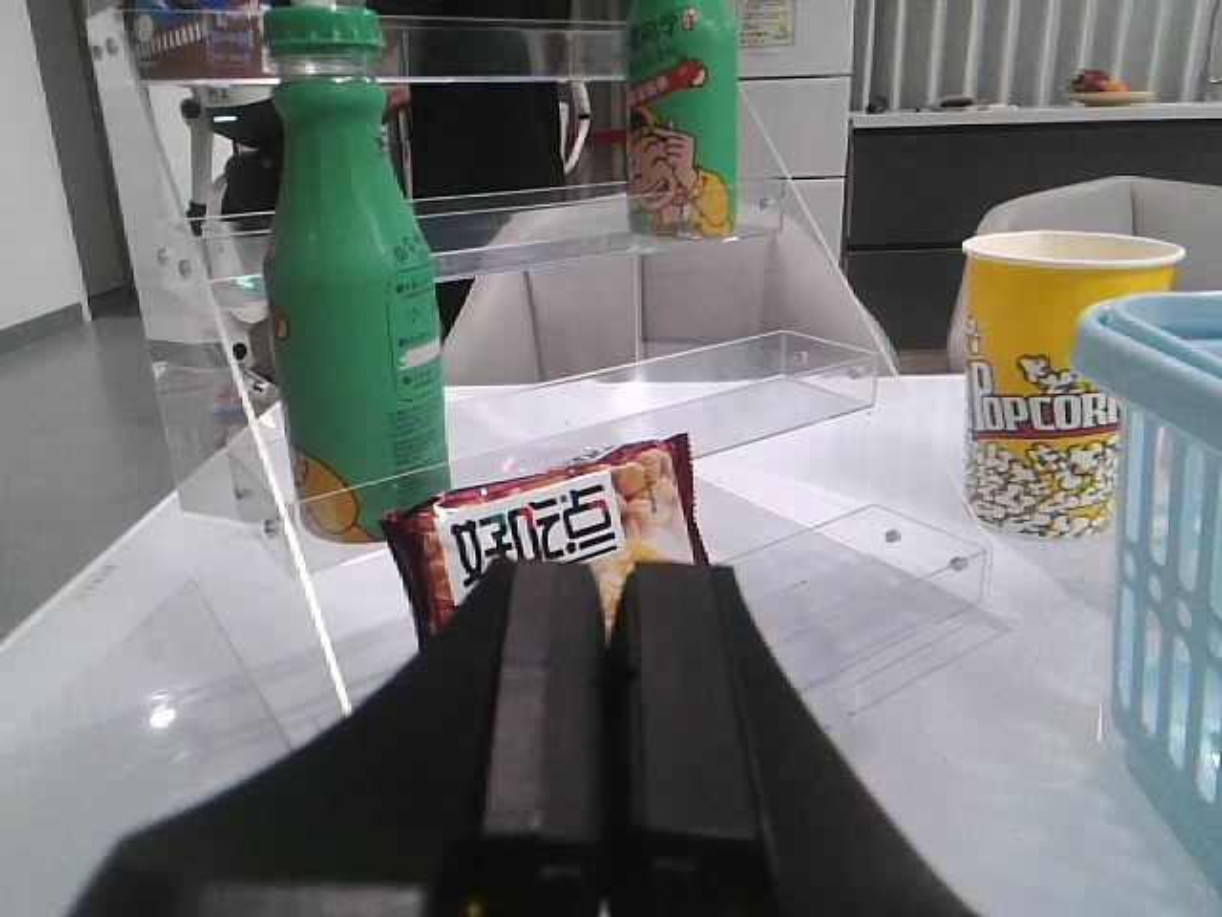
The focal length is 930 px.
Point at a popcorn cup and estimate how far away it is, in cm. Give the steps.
Position in the image: (1041, 425)
Endpoints: (1073, 232), (1073, 535)
Span in the image = 535 − 232 = 303 px
Physical span ≈ 19.2 cm
Distance from the camera = focal length × physical span ÷ span in the image = 930 × 19.2 ÷ 303 = 58.9 cm
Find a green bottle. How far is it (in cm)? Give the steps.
Position in the image: (350, 262)
Endpoints: (265, 281), (430, 261)
Span in the image = √((430 − 265)² + (281 − 261)²) = 166 px
Physical span ≈ 6.3 cm
Distance from the camera = focal length × physical span ÷ span in the image = 930 × 6.3 ÷ 166 = 35.3 cm
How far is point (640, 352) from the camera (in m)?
1.097
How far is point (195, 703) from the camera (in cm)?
45.8
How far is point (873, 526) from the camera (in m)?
0.618
